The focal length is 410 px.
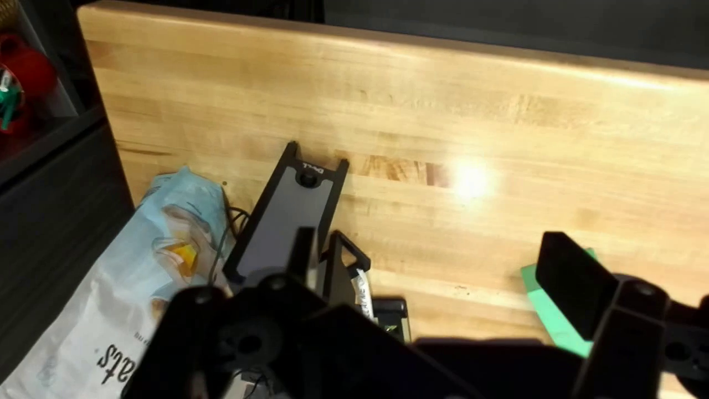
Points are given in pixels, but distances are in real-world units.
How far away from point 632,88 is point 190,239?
16.66 inches

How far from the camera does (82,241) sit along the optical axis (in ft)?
2.674

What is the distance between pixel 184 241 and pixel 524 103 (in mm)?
346

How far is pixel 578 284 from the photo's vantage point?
13.3cm

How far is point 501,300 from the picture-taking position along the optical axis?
1.607ft

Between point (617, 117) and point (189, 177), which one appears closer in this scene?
point (617, 117)

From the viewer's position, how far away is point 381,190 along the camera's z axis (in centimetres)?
42.5

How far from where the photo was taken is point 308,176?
1.213 ft

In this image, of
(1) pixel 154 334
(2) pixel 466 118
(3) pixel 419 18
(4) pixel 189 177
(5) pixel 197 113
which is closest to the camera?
(1) pixel 154 334

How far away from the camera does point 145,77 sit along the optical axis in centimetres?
39.6

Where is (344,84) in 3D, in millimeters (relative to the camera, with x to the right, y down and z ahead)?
(-9, -104, 366)

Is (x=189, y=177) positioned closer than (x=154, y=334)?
No

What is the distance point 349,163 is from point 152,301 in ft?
0.737

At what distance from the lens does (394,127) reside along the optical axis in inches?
15.04

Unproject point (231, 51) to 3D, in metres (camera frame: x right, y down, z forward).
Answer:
(-0.112, -0.134, 0.367)

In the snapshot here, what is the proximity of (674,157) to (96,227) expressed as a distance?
3.167 feet

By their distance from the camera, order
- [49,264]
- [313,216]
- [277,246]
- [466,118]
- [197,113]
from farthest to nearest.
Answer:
1. [49,264]
2. [197,113]
3. [466,118]
4. [313,216]
5. [277,246]

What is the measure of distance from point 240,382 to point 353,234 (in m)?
0.304

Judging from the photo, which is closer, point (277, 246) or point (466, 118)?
point (277, 246)

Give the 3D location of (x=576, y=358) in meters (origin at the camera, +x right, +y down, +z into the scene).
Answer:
(0.050, 0.036, 0.091)

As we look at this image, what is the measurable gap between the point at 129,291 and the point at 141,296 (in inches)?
0.50

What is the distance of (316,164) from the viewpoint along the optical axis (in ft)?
1.377

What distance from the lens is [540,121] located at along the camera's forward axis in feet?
1.170
